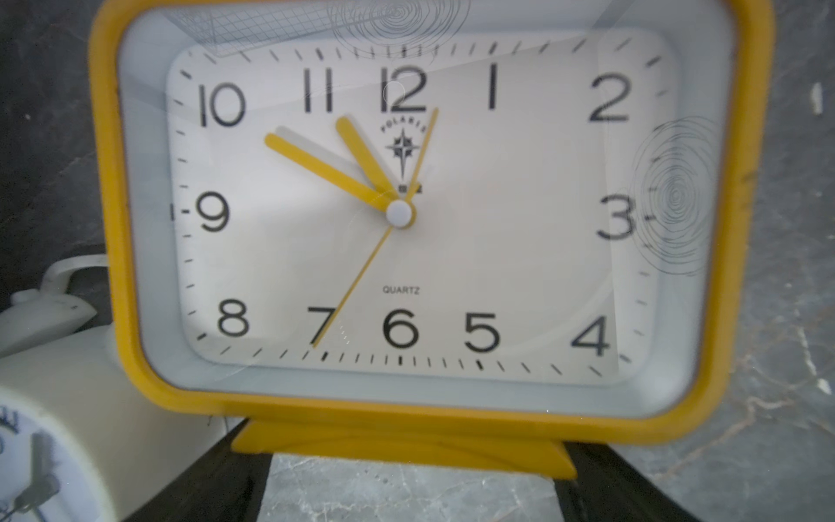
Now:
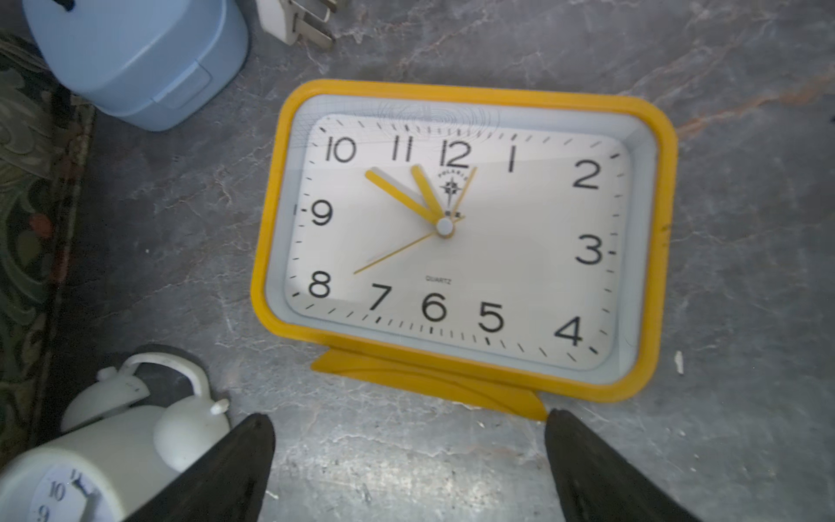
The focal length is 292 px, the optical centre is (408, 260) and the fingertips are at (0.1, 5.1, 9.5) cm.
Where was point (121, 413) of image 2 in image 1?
[59, 338]
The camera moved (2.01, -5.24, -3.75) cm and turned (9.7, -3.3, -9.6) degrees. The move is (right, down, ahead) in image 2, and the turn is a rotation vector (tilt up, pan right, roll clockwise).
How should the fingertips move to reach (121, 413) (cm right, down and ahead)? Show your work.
Match in image 1: (59, 338)
Lens distortion: small
Corrected for the turn = (59, 338) rotated by (-9.7, 3.3, 9.6) degrees = (72, 328)
Disparity in y = 328 − 413 = -85 px
Pixels from centre = 328 − 260 = 68 px
Depth = (focal length × move down − pixels from centre × move ahead) ÷ disparity = (292 × (-5.24) − 68 × (-3.75)) ÷ (-85) = (-1530.08 − (-255)) ÷ (-85) = -1275.08 ÷ (-85) = 15.0 cm
Right of the camera ≈ -14.8 cm
Down from the camera ≈ 7.4 cm
From the fingertips = (right, down, depth) − fingertips = (-14.8, 7.4, 15.0) − (0.1, 5.1, 9.5) = (-14.9, 2.3, 5.5) cm
Between the fingers? no
